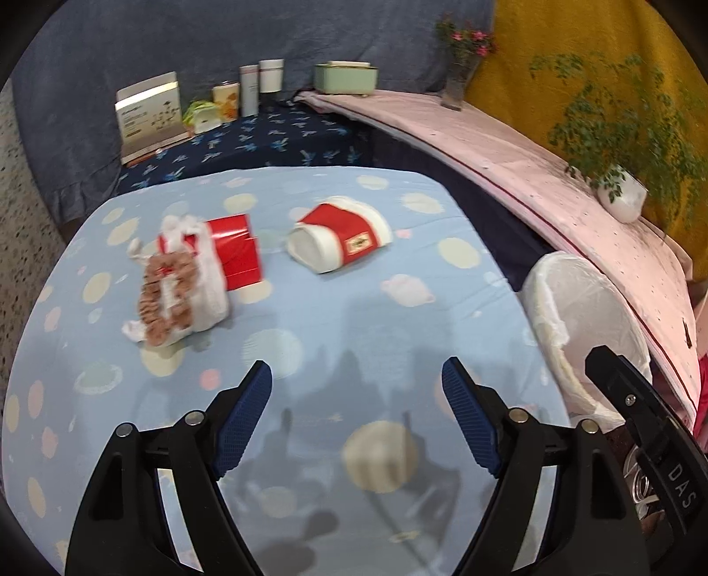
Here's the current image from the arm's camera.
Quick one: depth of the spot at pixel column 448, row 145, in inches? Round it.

About 19 in from the camera.

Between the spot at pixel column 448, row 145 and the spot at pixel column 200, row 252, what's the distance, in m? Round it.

Looks like 0.49 m.

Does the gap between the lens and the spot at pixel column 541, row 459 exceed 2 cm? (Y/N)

Y

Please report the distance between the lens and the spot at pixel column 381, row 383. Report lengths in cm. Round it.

About 20 cm from the camera.

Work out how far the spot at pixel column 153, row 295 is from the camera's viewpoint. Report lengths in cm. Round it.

18 cm.

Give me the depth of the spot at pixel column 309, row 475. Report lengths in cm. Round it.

15 cm, roughly.

